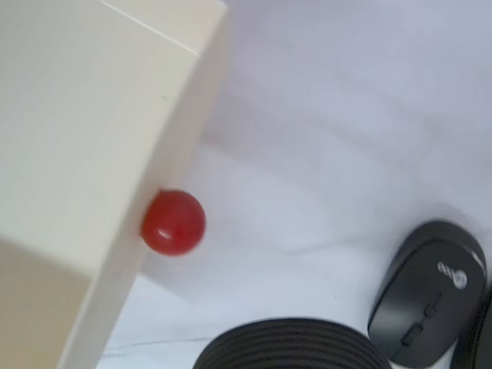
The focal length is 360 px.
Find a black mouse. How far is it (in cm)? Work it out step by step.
Position in the image: (434, 282)
Opposite edges: (398, 364), (461, 227)
Span in the image = √((461 − 398)² + (364 − 227)²) = 151 px
Physical span ≈ 9.6 cm
Distance = focal length × physical span / span in the image = 360 × 9.6 / 151 = 22.9 cm
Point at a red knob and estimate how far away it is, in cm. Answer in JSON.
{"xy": [175, 218], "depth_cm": 17.2}
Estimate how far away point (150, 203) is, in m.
0.175
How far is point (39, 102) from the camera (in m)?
0.221
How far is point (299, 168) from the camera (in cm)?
26.4
